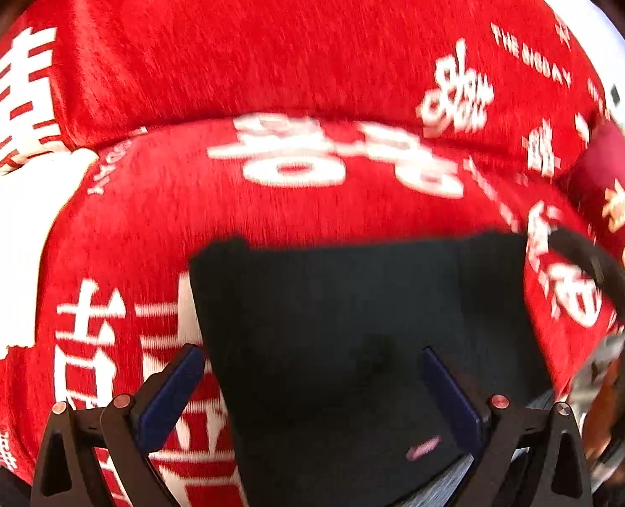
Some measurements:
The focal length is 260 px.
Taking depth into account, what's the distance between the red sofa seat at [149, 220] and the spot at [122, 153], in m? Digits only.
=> 0.184
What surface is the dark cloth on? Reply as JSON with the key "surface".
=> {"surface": "red fabric with white lettering"}
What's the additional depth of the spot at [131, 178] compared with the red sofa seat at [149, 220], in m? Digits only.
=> 0.035
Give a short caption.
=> Gripper over black cloth on red fabric
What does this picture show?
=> A gripper's two dark fingers reach toward a piece of black cloth lying on red fabric covered in large white characters.
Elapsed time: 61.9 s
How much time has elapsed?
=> 61.9 s
